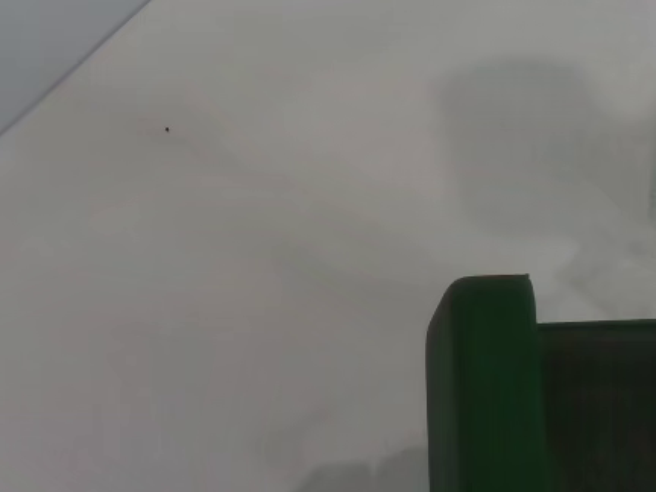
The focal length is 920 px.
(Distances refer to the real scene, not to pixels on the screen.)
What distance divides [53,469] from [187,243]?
107 mm

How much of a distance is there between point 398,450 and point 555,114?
0.172 meters

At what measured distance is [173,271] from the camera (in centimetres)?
38.1

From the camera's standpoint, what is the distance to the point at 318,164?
0.409m

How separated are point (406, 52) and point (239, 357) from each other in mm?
179

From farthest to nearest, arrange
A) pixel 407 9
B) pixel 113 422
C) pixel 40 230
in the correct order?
1. pixel 407 9
2. pixel 40 230
3. pixel 113 422

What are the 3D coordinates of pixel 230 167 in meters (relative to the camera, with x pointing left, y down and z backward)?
(0.044, -0.035, -0.412)

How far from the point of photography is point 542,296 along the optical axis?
1.173 feet

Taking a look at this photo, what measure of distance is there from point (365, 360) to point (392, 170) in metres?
0.094

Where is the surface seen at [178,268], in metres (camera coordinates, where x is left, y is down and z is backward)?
(0.062, 0.009, -0.381)

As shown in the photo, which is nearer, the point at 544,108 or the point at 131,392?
the point at 131,392

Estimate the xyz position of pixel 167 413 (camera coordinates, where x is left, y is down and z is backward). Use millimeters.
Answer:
(59, 62, -341)

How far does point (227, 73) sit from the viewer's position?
1.473 feet

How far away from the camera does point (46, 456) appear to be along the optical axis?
33.5cm

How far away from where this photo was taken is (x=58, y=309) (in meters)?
0.375

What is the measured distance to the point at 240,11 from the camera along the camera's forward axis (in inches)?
18.68

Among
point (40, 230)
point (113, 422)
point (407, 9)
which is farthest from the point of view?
point (407, 9)

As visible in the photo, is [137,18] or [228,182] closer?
[228,182]

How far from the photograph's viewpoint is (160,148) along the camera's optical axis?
0.424m

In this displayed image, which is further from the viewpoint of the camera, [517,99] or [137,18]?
[137,18]

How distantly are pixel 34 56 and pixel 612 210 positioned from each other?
26.9cm

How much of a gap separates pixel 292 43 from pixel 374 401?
201 mm

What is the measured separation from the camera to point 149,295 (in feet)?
1.229
